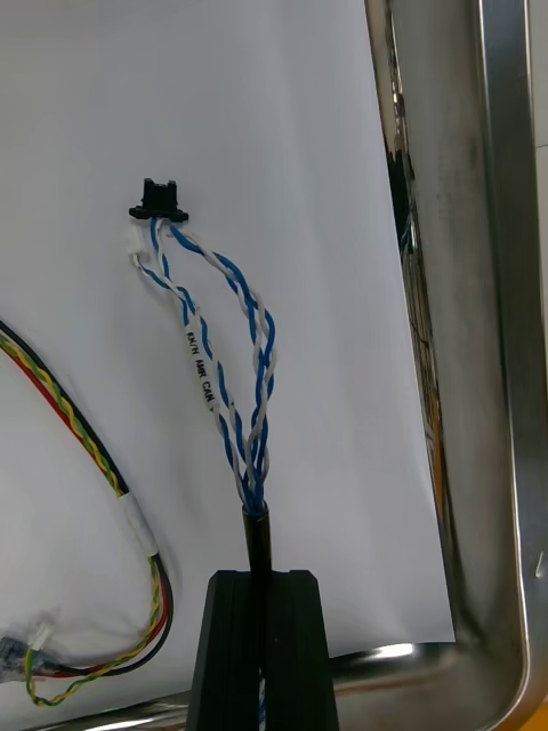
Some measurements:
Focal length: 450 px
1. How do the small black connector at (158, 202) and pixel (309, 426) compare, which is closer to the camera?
the small black connector at (158, 202)
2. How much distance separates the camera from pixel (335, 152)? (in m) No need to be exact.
approx. 0.13 metres
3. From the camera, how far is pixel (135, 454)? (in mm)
approx. 147 millimetres
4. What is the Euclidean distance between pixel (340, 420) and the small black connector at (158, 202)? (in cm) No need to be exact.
approx. 9 centimetres
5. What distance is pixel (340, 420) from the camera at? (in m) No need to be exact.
approx. 0.15 metres
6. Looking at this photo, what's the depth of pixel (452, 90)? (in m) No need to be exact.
approx. 0.11 metres
